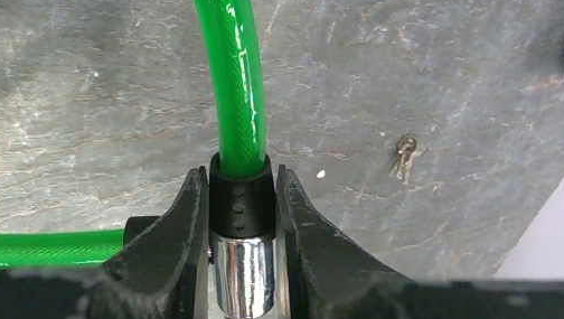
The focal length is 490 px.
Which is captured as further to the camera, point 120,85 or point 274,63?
point 274,63

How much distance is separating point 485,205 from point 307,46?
362 mm

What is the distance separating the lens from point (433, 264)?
0.54 meters

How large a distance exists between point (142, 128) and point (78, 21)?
0.06 m

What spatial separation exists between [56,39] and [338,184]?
0.22 metres

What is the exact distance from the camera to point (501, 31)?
36.5 cm

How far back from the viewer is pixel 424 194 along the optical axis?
433 millimetres

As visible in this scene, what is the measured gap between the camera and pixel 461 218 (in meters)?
0.52

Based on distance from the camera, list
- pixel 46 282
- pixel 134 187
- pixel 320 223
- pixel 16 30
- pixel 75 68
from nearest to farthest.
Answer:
pixel 46 282
pixel 320 223
pixel 16 30
pixel 75 68
pixel 134 187

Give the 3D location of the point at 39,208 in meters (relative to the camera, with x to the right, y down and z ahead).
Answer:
(-0.109, 0.022, 0.214)

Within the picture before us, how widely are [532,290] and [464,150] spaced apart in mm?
425

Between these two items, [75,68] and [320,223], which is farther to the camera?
[75,68]

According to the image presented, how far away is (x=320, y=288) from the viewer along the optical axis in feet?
0.22

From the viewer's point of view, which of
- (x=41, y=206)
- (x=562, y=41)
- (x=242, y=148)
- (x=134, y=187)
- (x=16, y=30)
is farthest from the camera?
(x=562, y=41)

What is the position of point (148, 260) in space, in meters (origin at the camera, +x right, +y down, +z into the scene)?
(-0.023, 0.017, 0.082)

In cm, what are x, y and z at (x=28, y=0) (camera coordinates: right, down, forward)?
(-9.1, -5.7, 16.3)

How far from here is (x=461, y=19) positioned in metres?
0.33

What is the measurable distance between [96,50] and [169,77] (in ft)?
0.12

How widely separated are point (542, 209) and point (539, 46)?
12.83 inches

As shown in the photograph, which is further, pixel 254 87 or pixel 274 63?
pixel 274 63

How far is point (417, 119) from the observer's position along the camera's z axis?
360 mm

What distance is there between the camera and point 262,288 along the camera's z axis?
0.14m

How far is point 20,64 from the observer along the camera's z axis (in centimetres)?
17.4
